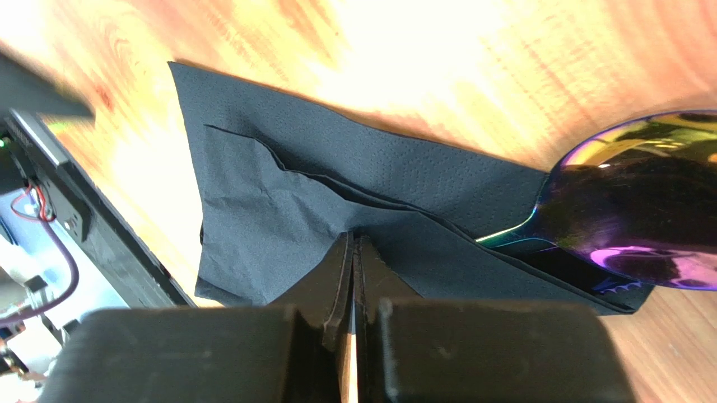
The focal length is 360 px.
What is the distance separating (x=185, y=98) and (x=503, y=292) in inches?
6.35

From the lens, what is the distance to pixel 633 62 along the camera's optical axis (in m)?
0.078

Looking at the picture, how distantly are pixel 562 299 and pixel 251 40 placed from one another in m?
0.138

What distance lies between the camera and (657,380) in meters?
0.109

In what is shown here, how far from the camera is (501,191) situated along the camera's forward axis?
106 millimetres

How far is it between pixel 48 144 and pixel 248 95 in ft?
0.971

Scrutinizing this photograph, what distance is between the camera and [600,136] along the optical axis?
0.278ft

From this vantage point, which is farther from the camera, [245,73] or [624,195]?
[245,73]

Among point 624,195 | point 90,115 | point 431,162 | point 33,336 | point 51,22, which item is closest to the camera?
point 624,195

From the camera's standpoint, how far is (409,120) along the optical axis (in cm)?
11.5

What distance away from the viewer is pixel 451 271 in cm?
12.5

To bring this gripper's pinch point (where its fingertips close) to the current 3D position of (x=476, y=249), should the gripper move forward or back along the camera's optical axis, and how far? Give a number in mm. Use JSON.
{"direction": "back", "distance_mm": 34}

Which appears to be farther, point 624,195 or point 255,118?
point 255,118

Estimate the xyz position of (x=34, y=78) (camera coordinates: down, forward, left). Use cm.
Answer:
(-4.3, 12.6, 11.2)

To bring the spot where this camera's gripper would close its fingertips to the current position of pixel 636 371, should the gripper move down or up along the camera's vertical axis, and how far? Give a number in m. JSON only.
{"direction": "down", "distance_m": 0.036}

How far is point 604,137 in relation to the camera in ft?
0.276

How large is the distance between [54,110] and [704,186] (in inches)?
7.91

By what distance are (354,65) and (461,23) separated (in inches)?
1.43

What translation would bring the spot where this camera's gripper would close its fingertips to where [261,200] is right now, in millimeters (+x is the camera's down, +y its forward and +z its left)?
(-17, 16, 42)

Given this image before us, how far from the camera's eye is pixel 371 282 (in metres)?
0.094

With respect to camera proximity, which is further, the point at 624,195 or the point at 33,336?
the point at 33,336

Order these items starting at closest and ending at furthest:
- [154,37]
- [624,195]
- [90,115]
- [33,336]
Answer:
[624,195] < [90,115] < [154,37] < [33,336]

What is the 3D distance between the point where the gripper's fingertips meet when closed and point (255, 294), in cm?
8.3

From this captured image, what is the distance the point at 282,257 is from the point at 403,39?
11.2 cm

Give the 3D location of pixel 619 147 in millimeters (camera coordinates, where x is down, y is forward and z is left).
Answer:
(-12, 82, -61)

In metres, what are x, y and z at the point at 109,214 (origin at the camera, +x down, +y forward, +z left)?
(0.013, 0.330, 0.225)

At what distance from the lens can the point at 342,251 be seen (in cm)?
12.1
